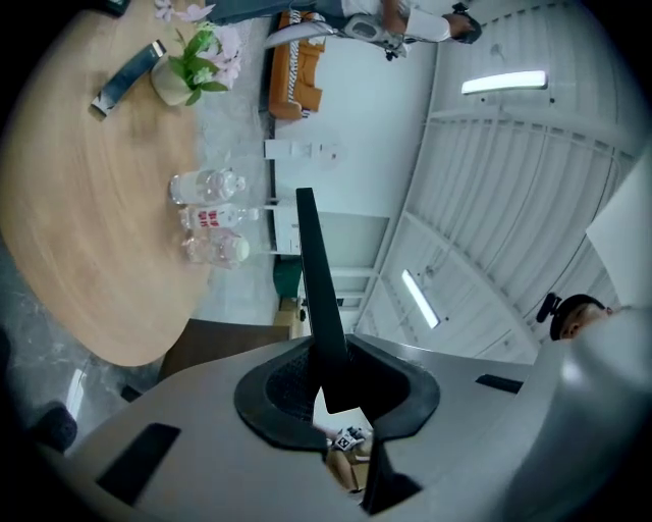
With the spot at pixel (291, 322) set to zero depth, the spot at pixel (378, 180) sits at -0.56 m.
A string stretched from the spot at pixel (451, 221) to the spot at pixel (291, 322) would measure 3.65 m.
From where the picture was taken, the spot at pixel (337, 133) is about 2.16 m away.
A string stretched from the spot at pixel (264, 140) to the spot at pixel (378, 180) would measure 2.12 m.
